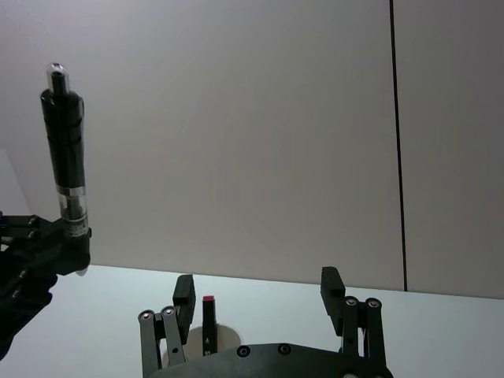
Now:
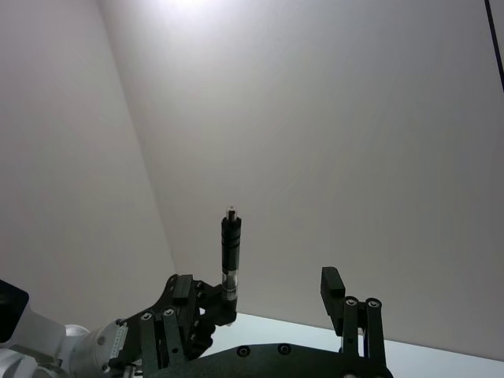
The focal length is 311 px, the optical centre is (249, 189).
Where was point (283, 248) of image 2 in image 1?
[169, 194]
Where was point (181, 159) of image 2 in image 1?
[38, 84]
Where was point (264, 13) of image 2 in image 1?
out of view
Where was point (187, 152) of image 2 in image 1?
[46, 75]
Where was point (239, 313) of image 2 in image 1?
[118, 268]
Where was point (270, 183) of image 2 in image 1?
[154, 120]
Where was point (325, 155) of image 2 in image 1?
[218, 90]
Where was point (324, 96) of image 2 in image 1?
[220, 19]
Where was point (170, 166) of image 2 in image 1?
[22, 93]
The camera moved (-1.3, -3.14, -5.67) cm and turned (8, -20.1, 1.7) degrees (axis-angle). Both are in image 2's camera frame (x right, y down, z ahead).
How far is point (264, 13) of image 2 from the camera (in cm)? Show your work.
In image 1: out of view, so can't triangulate
Estimated depth ≈ 59.8 cm
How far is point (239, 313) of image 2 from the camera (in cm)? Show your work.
In image 1: (118, 268)
Lens distortion: small
Corrected for the turn = (118, 268) rotated by (-8, 20.1, -1.7) degrees = (234, 310)
Shift in x = 234 − 239 = -5 px, too small to triangulate
Estimated depth ≈ 88.5 cm
